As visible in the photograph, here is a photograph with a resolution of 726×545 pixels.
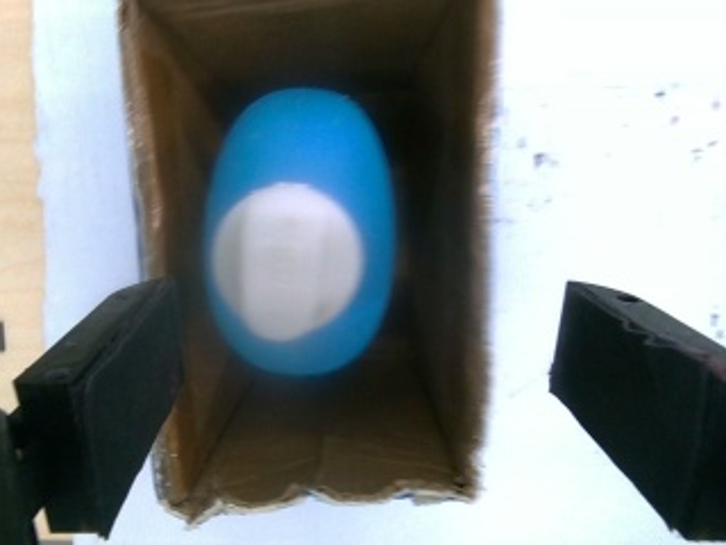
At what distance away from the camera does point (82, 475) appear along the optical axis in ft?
0.21

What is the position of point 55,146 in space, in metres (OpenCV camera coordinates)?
(-0.193, -0.079, 0.291)

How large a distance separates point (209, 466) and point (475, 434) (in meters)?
0.09

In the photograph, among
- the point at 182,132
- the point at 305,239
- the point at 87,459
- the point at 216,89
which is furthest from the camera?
the point at 216,89

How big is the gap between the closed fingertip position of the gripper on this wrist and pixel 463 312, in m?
0.04

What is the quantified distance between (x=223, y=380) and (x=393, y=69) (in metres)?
0.16

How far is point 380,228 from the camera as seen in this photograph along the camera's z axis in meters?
0.13

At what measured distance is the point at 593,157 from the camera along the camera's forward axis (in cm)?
30.0

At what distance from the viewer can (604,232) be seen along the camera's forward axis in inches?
12.02

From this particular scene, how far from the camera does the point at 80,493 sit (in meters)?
0.07

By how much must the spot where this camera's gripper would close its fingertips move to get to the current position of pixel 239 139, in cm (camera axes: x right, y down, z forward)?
(-3.2, -4.3, 1.6)

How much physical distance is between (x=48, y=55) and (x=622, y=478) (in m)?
0.45

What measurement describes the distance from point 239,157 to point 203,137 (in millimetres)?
71

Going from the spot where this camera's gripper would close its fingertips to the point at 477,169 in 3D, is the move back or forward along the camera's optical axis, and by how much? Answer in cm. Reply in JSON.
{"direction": "forward", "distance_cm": 2.2}

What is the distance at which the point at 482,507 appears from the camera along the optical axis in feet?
1.05

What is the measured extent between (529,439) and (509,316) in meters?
0.08

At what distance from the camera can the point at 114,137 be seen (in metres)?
0.29

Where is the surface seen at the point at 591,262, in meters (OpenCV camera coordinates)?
(0.135, -0.006, 0.307)

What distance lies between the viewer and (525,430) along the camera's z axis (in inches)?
12.46

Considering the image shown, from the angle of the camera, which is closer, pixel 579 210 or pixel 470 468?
pixel 470 468

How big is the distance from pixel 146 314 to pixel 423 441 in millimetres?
122

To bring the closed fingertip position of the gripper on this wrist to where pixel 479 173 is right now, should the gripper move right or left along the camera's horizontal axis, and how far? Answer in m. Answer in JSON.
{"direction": "right", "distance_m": 0.032}

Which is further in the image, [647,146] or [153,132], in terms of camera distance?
[647,146]

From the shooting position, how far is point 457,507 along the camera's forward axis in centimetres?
31.9

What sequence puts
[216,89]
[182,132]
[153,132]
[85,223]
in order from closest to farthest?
[153,132], [182,132], [216,89], [85,223]

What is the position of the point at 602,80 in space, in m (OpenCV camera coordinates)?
(0.137, -0.111, 0.296)

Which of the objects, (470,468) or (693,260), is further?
(693,260)
